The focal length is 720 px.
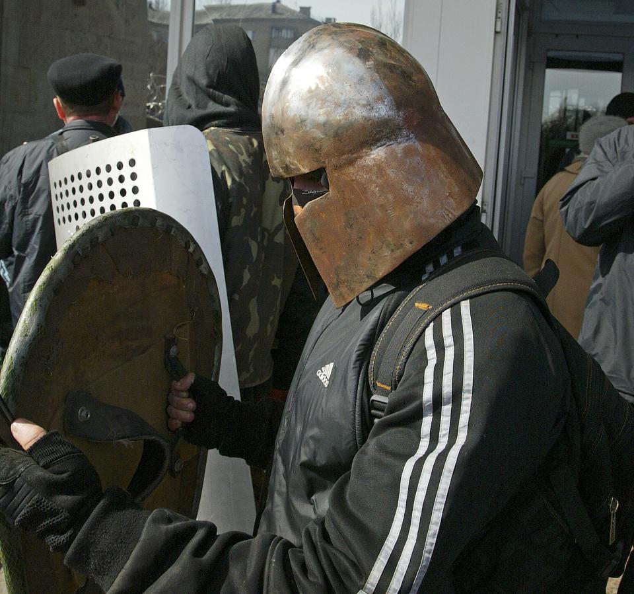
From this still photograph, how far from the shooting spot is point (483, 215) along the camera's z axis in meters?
3.53

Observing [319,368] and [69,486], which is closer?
[69,486]

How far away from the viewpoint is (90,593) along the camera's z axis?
1251 millimetres

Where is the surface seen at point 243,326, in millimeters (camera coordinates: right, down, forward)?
(-251, 99, 2457)

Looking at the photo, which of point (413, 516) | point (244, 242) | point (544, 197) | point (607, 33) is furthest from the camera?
point (607, 33)

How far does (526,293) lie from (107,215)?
2.36ft

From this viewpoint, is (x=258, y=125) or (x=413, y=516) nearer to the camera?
(x=413, y=516)

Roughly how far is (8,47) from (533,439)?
18.8 ft

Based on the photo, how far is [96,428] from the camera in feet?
4.02

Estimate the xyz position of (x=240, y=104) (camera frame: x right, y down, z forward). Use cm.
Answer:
(-27, -68, 257)

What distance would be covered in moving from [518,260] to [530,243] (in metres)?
1.93

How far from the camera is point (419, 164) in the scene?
114 cm

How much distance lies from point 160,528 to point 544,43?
5501mm

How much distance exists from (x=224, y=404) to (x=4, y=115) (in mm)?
4982

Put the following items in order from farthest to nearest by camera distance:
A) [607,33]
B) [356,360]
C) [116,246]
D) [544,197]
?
[607,33] → [544,197] → [116,246] → [356,360]

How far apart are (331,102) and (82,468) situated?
68 cm

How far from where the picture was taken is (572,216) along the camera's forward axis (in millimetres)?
2707

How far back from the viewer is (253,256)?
244 cm

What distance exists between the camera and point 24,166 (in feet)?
9.18

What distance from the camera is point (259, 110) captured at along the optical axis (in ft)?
12.7

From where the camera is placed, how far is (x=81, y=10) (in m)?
5.76

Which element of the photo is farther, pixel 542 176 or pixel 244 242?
pixel 542 176

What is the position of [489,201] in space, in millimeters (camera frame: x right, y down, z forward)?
(856, -471, 3574)
